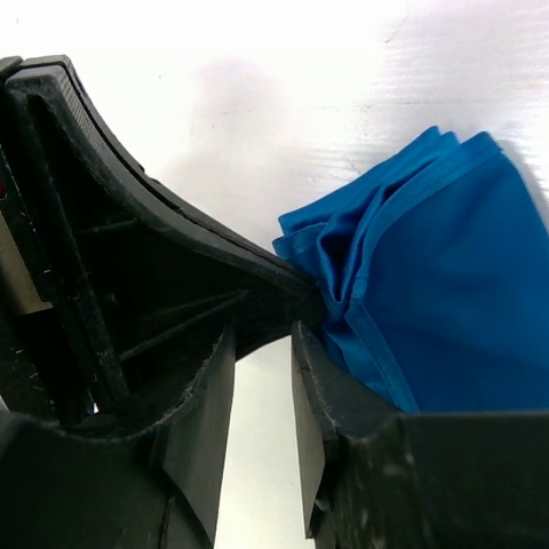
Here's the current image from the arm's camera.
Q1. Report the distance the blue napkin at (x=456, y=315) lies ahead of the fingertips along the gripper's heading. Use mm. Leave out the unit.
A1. 12

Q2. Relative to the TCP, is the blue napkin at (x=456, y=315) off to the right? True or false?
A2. true

